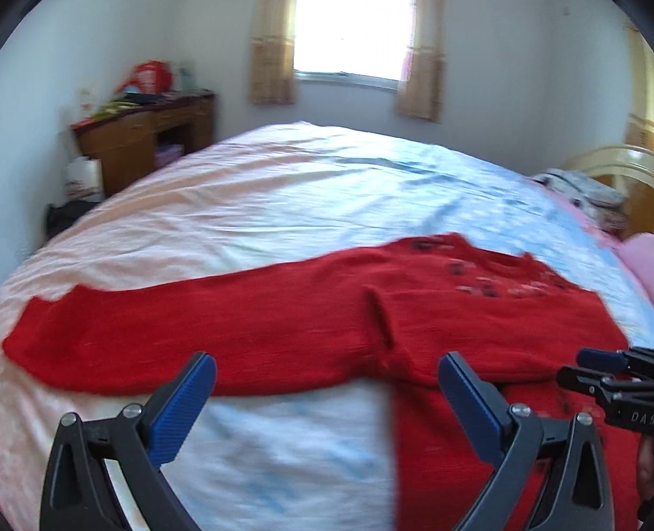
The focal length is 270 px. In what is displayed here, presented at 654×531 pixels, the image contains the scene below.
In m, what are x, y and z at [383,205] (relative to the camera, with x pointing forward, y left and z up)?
(0.439, -0.096, 0.103)

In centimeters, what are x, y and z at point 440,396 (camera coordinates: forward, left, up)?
(16.1, -8.2, -9.2)

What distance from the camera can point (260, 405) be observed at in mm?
156

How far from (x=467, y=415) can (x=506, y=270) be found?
31.5 cm

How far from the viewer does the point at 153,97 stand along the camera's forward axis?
120.4cm

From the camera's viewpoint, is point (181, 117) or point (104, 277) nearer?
point (104, 277)

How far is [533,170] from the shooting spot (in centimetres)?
172.6

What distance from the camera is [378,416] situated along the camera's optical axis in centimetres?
15.7

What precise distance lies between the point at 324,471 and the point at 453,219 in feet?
1.45

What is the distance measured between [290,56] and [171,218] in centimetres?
202.6

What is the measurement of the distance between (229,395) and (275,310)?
0.09 metres

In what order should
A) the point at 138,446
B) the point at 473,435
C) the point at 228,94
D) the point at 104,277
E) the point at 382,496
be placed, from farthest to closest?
1. the point at 228,94
2. the point at 104,277
3. the point at 382,496
4. the point at 473,435
5. the point at 138,446

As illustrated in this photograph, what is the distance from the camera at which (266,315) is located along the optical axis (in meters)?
0.22

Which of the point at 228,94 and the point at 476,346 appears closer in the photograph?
the point at 476,346

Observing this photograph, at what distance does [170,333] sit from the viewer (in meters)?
0.18

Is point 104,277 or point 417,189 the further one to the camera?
point 417,189

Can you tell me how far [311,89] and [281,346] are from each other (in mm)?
2201

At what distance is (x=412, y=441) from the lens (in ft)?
0.45

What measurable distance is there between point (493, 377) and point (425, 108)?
2.03 metres

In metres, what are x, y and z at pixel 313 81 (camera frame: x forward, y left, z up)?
(1.773, 0.106, 1.484)

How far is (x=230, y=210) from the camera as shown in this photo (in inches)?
14.78

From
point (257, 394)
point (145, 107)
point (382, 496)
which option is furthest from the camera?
point (145, 107)

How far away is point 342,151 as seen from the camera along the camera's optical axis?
751mm
